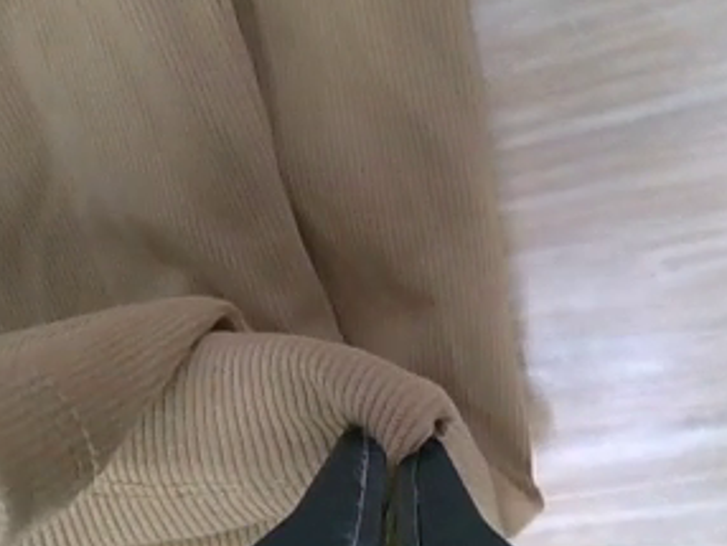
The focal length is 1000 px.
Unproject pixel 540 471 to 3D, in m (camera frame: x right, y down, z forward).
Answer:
(0.044, 0.049, 0.242)

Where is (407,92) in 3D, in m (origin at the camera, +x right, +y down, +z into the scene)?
(0.010, -0.039, 0.217)

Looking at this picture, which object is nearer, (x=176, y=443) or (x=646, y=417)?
(x=176, y=443)

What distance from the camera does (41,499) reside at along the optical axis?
0.450 feet

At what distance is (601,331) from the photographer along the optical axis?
0.747ft

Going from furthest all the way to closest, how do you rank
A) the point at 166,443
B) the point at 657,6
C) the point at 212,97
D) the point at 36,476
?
the point at 212,97 → the point at 657,6 → the point at 166,443 → the point at 36,476

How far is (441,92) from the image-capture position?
0.709 feet

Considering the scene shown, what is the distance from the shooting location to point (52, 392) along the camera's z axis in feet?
0.465

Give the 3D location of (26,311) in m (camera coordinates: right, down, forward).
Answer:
(-0.085, 0.010, 0.255)

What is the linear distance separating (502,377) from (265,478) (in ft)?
0.295

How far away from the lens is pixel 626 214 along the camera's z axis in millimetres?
218

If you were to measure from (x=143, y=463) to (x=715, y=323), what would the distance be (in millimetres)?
132

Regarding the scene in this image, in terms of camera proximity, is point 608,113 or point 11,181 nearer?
point 608,113

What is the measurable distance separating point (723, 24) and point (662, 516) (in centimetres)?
11.6

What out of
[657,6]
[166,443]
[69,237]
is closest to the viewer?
[166,443]

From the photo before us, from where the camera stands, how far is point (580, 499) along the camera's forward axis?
242 mm

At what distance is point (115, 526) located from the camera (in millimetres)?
166

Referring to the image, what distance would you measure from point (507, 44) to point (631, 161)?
1.44 inches

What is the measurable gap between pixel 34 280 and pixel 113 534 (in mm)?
103

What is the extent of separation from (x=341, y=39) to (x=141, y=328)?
88 millimetres

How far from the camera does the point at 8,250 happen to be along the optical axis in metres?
0.252

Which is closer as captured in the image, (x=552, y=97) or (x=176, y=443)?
(x=176, y=443)

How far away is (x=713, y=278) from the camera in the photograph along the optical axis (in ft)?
0.713
